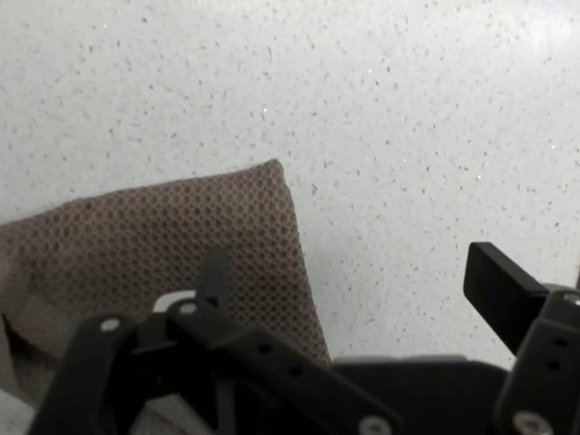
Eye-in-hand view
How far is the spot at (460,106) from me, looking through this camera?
Approx. 26.3 centimeters.
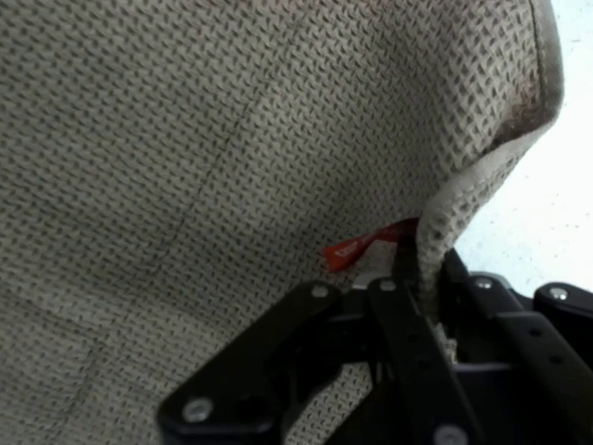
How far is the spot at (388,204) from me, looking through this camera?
Approx. 18.6 centimeters.
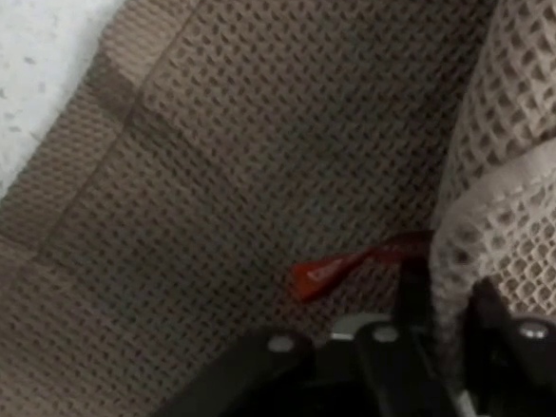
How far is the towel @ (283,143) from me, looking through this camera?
Approx. 22.3 centimeters.
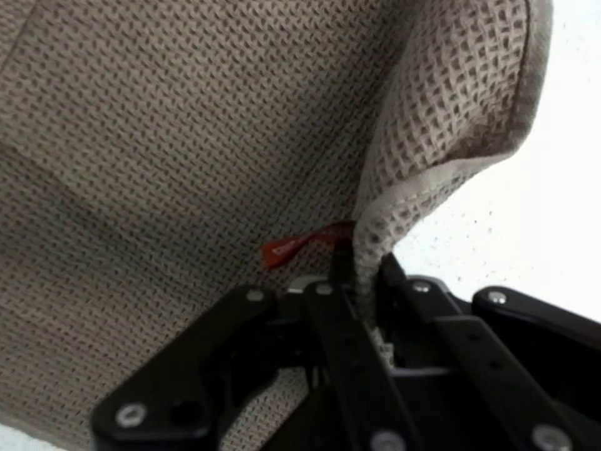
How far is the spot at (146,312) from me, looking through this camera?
Approx. 22.0 centimeters.
